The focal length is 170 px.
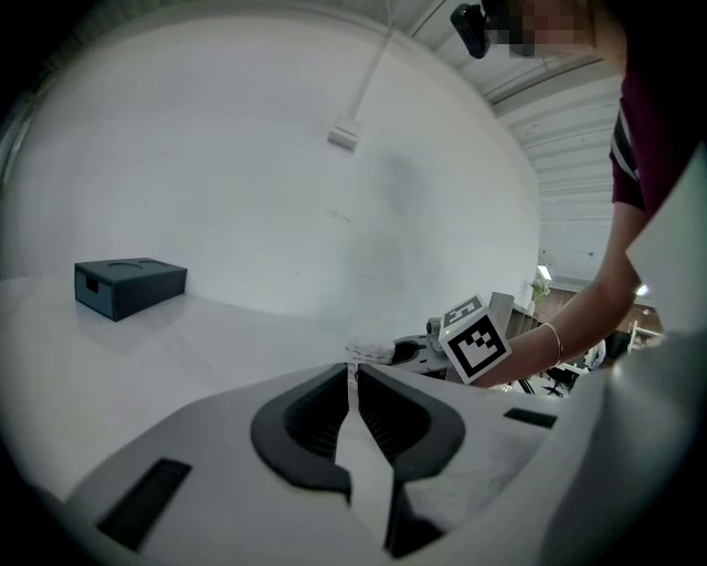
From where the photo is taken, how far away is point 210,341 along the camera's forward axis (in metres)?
0.221

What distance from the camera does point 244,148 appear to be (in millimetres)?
340

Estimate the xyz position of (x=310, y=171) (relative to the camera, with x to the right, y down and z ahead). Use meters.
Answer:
(-0.118, -0.313, 0.414)

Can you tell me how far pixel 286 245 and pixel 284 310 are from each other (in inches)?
6.93

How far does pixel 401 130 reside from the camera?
0.488m

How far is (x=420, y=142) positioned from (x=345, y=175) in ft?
1.257

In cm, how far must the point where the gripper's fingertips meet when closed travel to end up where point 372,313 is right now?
43.3

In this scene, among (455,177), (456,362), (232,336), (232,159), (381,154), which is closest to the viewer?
(456,362)

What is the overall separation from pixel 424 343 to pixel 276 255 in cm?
39.6

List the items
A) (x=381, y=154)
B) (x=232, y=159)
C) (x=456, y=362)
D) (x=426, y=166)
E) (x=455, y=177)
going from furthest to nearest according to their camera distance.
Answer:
(x=455, y=177), (x=426, y=166), (x=381, y=154), (x=232, y=159), (x=456, y=362)

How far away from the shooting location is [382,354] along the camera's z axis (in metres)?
0.219

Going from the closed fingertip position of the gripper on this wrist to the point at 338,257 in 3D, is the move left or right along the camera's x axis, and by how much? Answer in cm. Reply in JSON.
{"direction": "left", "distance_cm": 4.9}

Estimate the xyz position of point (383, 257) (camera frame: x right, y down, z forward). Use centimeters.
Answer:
(9.9, -8.2, 52.4)

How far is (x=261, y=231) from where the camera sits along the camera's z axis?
395mm

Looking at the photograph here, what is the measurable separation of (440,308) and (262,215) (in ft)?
2.349

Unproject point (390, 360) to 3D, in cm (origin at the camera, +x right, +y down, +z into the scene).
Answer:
(5.3, 11.2, 22.2)

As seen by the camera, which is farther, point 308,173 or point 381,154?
point 381,154

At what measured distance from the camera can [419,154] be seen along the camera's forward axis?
0.525m

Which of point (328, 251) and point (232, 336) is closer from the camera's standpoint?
point (232, 336)

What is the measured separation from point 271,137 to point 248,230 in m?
0.282

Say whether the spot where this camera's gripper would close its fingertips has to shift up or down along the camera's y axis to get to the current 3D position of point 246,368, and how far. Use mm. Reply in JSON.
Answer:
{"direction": "down", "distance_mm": 69}

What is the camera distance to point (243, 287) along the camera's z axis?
1.305 ft

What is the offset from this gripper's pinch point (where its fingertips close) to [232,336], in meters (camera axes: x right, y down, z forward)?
(-0.229, 0.046, 0.150)

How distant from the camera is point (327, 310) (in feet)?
1.585

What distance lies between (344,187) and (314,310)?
0.370 meters

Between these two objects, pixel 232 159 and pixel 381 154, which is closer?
pixel 232 159

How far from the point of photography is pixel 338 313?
1.627 ft
